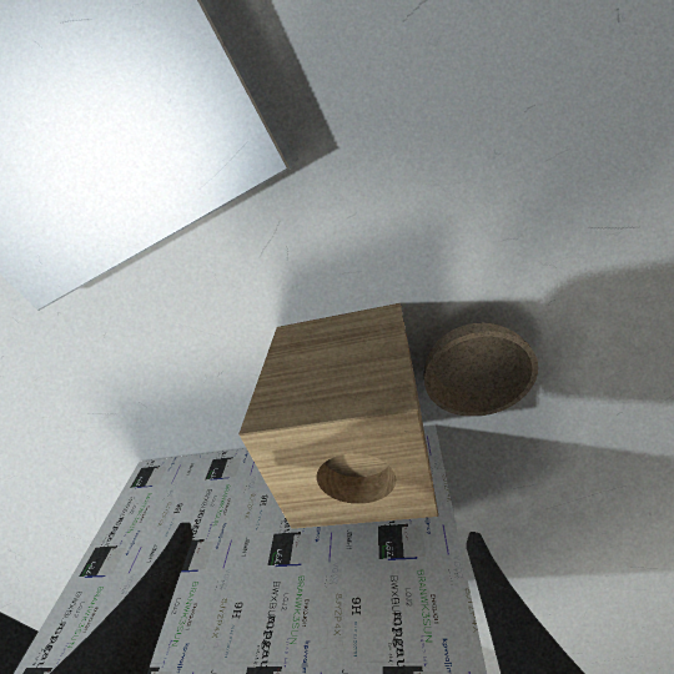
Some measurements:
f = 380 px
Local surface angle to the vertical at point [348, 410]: 0°
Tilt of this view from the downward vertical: 34°
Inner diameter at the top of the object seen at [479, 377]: 4.8 cm
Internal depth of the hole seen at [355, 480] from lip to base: 1.3 cm
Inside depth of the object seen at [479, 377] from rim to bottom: 1.3 cm
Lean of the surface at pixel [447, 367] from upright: 90°
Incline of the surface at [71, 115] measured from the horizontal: 0°
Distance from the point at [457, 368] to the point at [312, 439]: 10.0 cm
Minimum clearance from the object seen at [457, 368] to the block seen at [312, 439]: 0.4 cm
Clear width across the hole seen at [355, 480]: 3.1 cm
